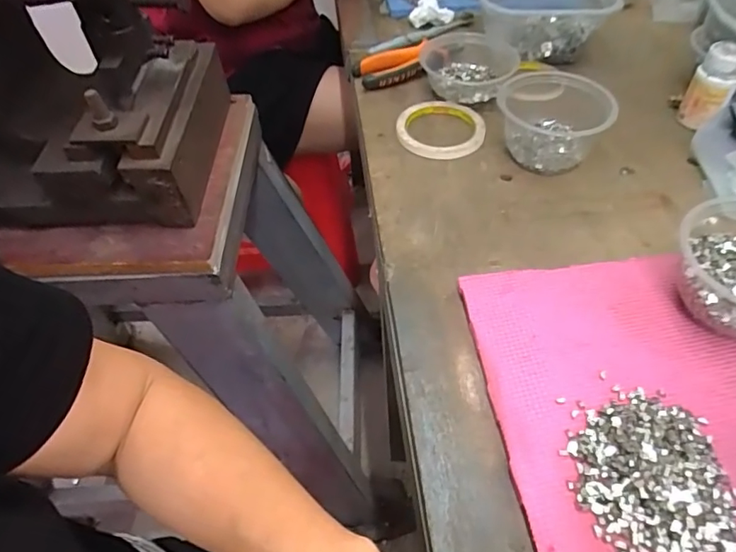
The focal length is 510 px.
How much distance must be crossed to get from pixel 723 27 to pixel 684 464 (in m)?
0.470

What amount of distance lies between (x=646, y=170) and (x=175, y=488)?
51.0 cm

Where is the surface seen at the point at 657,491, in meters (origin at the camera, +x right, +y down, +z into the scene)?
(0.175, 0.130, 0.295)

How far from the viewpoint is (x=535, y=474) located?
31.6cm

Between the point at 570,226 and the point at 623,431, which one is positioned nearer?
the point at 623,431

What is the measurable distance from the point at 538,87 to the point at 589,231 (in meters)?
0.205

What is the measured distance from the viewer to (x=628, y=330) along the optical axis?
0.379 meters

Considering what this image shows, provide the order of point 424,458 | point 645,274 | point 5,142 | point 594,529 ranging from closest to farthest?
point 594,529 < point 424,458 < point 645,274 < point 5,142

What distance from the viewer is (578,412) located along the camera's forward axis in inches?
13.25

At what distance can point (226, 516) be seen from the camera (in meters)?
0.287

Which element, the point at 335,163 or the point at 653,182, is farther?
the point at 335,163

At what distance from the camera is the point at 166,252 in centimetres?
52.1

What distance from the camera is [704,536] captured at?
281 millimetres

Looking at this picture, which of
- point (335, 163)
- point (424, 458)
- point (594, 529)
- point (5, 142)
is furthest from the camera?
point (335, 163)

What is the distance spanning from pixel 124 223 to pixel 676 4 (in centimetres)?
81.4

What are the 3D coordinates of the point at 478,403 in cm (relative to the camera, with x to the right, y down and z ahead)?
(8.0, 9.2, 36.2)

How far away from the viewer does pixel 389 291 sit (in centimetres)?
43.5

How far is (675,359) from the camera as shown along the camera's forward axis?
14.23 inches

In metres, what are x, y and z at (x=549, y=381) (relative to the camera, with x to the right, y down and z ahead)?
(0.130, 0.076, 0.354)

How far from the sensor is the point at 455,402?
0.364 meters

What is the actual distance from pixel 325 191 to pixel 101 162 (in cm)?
98.4

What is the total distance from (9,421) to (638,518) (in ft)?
1.090

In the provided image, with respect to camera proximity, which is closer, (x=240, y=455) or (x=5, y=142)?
(x=240, y=455)
